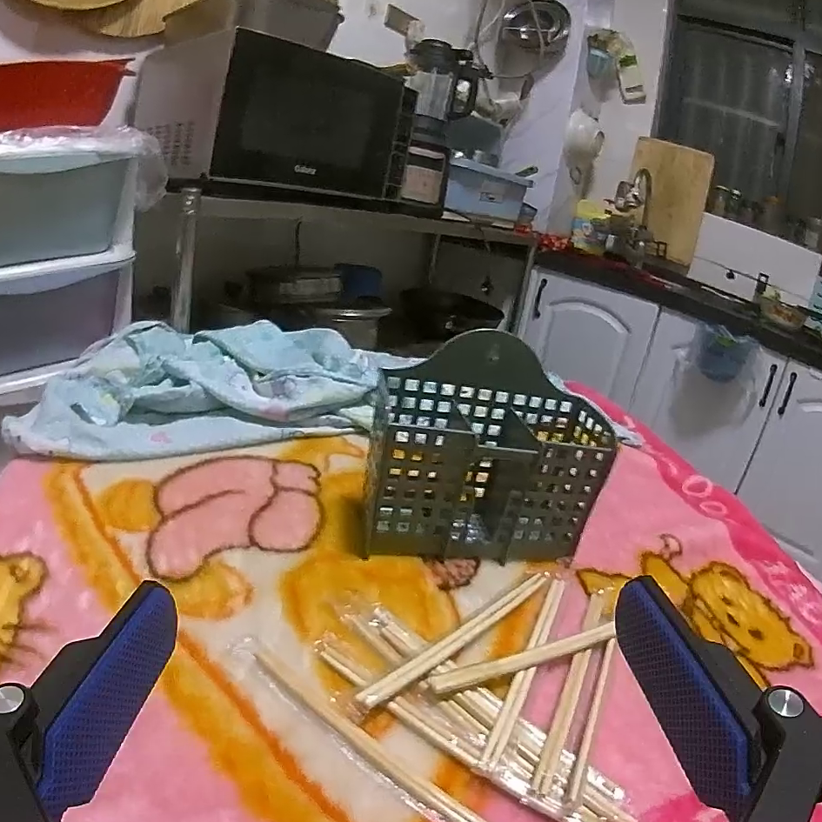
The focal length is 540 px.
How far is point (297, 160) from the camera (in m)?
0.81
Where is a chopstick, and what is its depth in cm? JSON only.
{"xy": [395, 681], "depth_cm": 27.0}
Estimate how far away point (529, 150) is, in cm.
172.1
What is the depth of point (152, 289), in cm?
106.2
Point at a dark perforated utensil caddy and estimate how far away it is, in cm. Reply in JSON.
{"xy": [486, 461], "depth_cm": 37.7}
